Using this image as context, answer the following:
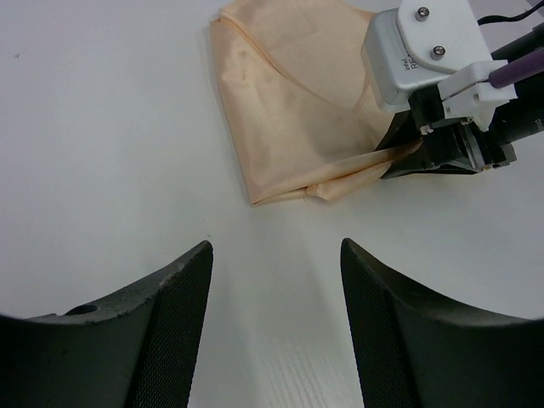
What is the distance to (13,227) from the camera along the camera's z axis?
211 mm

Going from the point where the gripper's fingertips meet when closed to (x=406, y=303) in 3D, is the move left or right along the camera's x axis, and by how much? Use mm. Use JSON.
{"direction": "right", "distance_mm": 34}

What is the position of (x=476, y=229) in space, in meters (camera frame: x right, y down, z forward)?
(0.183, 0.022, 0.303)

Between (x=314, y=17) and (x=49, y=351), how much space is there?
432 mm

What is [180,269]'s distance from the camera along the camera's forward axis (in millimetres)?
110

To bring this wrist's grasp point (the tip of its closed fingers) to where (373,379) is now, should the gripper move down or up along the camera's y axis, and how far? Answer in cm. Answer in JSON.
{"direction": "down", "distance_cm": 3.3}

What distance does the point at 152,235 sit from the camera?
0.757 feet

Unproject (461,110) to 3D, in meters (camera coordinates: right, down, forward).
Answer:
(0.079, -0.041, 0.142)

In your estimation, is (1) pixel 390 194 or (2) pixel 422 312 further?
(1) pixel 390 194

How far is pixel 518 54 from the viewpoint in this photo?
0.18 m

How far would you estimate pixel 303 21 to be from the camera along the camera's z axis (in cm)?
38.6

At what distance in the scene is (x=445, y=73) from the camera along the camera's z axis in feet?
0.47

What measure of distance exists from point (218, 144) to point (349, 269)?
0.18 m

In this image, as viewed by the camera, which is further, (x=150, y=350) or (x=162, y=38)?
(x=162, y=38)

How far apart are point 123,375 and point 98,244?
17.6 centimetres

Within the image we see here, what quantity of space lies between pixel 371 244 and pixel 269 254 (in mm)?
85

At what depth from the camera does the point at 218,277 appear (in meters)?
0.23

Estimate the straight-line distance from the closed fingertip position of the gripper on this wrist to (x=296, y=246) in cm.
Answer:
10.5

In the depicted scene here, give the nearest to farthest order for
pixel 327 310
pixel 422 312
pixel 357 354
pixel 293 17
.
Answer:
pixel 422 312 < pixel 357 354 < pixel 327 310 < pixel 293 17

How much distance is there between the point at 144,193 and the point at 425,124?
0.625 ft

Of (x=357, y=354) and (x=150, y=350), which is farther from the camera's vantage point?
(x=357, y=354)

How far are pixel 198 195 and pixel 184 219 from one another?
22 millimetres

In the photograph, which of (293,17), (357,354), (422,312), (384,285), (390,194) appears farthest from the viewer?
(293,17)

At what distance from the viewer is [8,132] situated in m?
0.24

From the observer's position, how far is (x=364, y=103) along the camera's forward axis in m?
0.34

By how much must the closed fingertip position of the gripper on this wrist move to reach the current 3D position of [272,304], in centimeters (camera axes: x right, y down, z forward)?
(-0.1, 4.9, 7.8)

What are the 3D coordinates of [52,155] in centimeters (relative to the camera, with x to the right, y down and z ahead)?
(-16.3, -3.7, 24.0)
